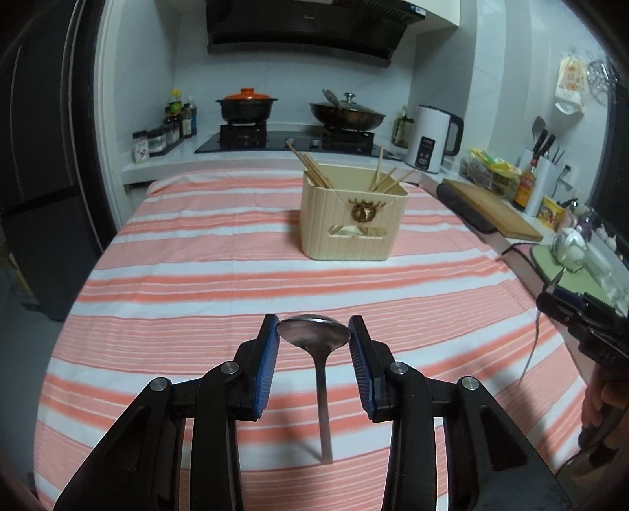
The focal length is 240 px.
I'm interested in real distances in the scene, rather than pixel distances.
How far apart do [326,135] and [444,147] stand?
1.626 ft

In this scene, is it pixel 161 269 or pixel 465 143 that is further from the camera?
pixel 465 143

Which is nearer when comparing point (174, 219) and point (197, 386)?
point (197, 386)

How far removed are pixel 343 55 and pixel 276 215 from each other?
1.048m

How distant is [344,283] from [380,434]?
0.222m

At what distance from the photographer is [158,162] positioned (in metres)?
0.626

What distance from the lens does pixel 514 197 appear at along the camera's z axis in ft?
2.218

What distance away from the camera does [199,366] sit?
228 mm

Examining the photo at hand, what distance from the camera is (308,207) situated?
14.19 inches

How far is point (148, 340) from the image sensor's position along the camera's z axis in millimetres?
240

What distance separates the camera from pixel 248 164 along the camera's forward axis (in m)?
0.655

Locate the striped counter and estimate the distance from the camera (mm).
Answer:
(197, 275), 336 mm

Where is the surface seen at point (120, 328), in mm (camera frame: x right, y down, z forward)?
(-256, 92, 239)

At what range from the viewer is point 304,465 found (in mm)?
161

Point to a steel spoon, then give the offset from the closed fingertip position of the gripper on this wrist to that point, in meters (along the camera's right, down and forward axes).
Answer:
(314, 332), offset (0.001, -0.001, -0.021)

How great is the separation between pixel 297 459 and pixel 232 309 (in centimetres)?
19.9

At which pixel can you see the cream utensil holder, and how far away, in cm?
[352,214], 34.9 cm

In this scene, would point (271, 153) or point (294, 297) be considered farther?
point (271, 153)

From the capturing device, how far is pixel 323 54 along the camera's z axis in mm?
874

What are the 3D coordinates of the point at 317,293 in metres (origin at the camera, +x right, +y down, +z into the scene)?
(0.008, 0.047, 0.339)
